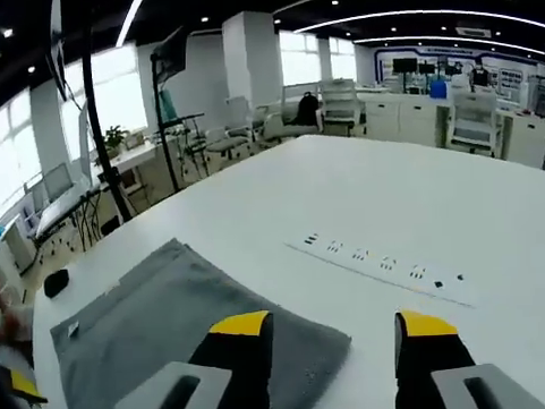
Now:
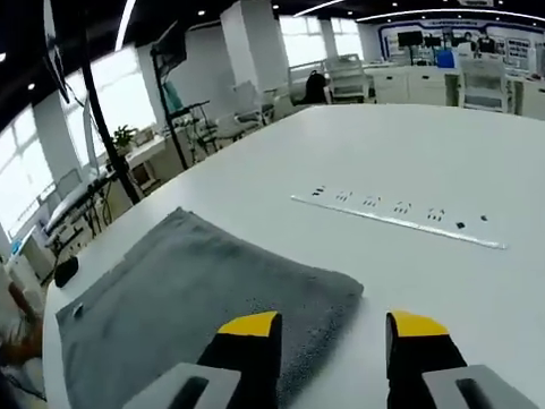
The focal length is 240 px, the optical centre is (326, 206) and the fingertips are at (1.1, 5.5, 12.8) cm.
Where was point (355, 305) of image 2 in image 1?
[345, 357]
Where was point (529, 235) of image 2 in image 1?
[501, 293]
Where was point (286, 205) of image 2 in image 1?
[279, 251]
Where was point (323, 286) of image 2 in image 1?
[317, 337]
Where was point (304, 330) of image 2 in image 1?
[302, 372]
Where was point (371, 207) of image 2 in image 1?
[359, 261]
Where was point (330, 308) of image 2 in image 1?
[323, 358]
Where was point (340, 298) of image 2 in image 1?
[331, 350]
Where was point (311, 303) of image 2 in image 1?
[306, 351]
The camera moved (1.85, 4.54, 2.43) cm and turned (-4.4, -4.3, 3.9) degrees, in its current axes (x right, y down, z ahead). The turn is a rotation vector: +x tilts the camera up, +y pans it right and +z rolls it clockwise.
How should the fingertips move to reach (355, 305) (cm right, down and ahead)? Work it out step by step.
In image 1: (345, 357)
Lens distortion: too large to triangulate
Depth by eye ≈ 18.4 cm
Right of the camera ≈ 2.4 cm
Down from the camera ≈ 8.1 cm
From the fingertips = (right, down, depth) - fingertips = (2.4, 8.1, 18.4) - (1.1, 5.5, 12.8) = (1.3, 2.6, 5.6) cm
Would closing now pinch that exact spot? no
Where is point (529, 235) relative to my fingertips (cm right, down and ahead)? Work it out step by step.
In image 1: (501, 293)
Lens distortion: too large to triangulate
Depth by eye ≈ 19.1 cm
Right of the camera ≈ 22.3 cm
Down from the camera ≈ 3.1 cm
From the fingertips = (right, down, depth) - fingertips = (22.3, 3.1, 19.1) - (1.1, 5.5, 12.8) = (21.2, -2.4, 6.3) cm
Would closing now pinch that exact spot? no
